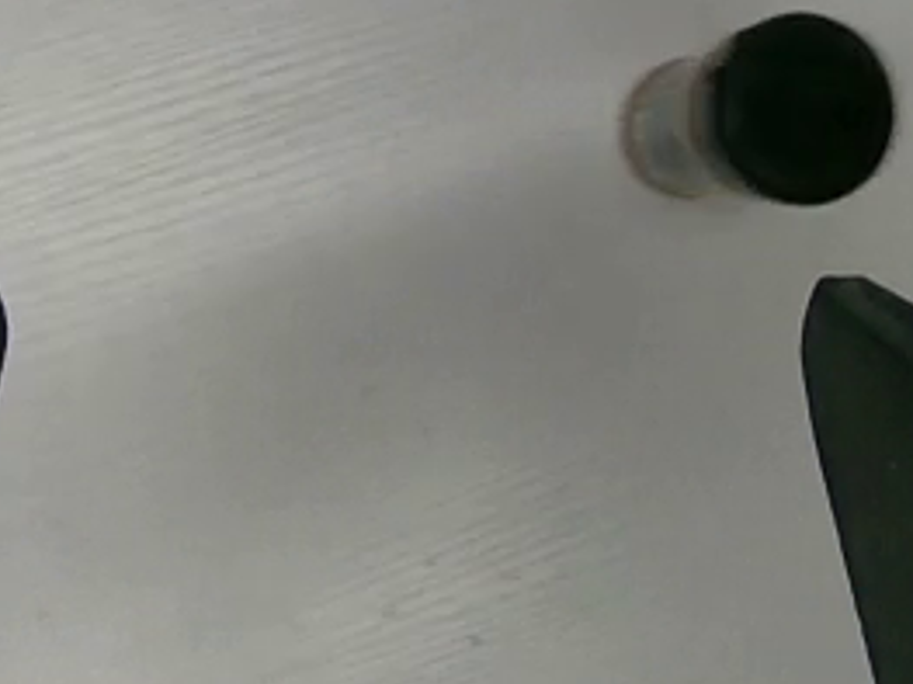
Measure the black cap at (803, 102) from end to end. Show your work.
Real size ≈ 4.0 cm
Opposite edges: (803, 15), (803, 203)
Size in the image = 203 - 15 = 188 px
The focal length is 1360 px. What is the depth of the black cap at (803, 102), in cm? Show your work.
Distance from the camera = focal length × real size / size in the image = 1360 × 4.0 / 188 = 28.9 cm
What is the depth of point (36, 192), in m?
0.368
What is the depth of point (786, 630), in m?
0.383
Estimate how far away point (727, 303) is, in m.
0.384
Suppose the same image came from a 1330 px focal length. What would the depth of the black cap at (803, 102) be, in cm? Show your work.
Distance from the camera = focal length × real size / size in the image = 1330 × 4.0 / 188 = 28.3 cm
